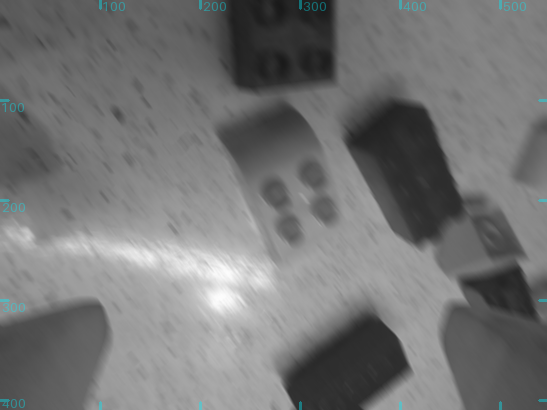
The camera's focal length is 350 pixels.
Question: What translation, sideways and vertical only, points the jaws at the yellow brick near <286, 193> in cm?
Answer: Right 0.5 cm / up 1.4 cm

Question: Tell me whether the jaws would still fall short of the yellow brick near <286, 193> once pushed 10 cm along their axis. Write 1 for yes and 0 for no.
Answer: 0

